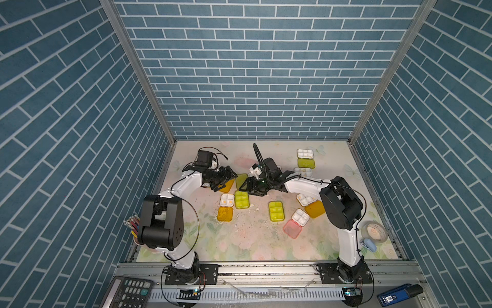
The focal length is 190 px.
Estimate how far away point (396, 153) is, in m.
0.885
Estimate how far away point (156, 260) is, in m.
0.790
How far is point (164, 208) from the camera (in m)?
0.505
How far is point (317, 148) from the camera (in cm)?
119.8
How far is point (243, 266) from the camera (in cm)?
78.0
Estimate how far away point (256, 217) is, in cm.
91.4
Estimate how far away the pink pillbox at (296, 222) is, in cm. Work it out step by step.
Edges: (288, 235), (304, 209)
True size ≈ 14.5 cm
Size in the image = √((304 − 288)² + (235 − 209)²) = 31 px
Distance from the camera = focal length × true size / size in the image = 190 × 14.5 / 31 = 88.9 cm
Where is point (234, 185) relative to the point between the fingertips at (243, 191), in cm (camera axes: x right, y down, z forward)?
-5.3, -1.3, 10.1
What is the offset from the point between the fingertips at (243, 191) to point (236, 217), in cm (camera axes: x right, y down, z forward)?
-3.3, 12.2, -0.6
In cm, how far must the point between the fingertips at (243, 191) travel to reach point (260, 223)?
16.8
